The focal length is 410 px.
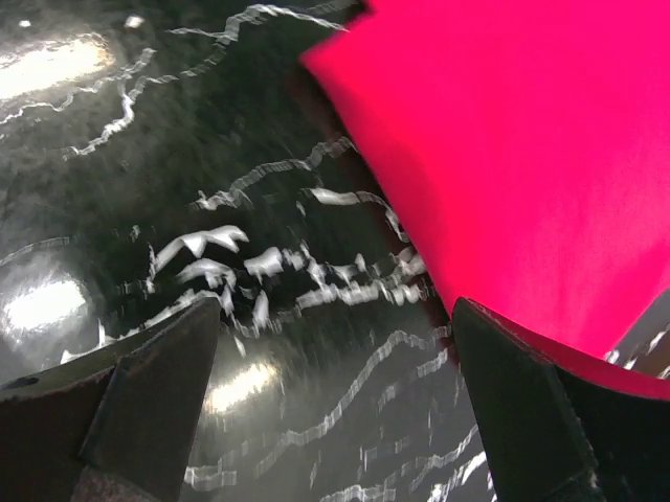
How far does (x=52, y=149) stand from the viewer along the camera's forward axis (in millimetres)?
130

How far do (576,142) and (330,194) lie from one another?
12.8 cm

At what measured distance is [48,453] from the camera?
6.1 cm

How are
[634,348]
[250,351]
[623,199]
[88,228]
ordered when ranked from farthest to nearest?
[634,348] → [623,199] → [250,351] → [88,228]

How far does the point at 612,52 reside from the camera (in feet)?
0.66

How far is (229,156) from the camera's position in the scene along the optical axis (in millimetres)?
152

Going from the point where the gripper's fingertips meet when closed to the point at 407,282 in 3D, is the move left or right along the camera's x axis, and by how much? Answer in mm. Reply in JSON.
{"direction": "right", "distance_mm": 34}

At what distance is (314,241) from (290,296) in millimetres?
25

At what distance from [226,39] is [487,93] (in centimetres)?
11.0

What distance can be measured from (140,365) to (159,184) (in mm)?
77

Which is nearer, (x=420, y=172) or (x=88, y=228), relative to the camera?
(x=88, y=228)

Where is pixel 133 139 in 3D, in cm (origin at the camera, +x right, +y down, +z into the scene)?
(-7.0, -4.0, 13.9)

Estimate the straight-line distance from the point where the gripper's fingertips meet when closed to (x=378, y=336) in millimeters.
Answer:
51

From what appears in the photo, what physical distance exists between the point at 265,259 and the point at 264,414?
0.07m

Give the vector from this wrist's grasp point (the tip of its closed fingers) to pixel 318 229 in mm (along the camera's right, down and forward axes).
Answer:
(-7, -30, 22)

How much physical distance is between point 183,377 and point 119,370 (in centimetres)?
3.1

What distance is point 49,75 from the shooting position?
12.7 cm

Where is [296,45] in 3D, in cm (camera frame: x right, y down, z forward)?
(-1.6, -8.0, 15.5)

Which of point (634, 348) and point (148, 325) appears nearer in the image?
point (148, 325)

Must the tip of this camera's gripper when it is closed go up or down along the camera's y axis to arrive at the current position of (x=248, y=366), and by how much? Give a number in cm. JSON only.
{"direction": "down", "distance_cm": 2.7}

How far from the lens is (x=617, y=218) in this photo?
21.8 cm

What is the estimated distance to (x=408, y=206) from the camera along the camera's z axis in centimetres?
17.9

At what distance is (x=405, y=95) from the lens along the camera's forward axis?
166 mm

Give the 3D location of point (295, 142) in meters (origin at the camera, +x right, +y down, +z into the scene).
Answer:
(-0.017, -0.044, 0.161)

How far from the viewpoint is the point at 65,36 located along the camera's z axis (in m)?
0.13

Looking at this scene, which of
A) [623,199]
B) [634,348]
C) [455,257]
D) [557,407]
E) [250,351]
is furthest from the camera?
[634,348]

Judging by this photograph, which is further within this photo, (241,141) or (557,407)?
(241,141)
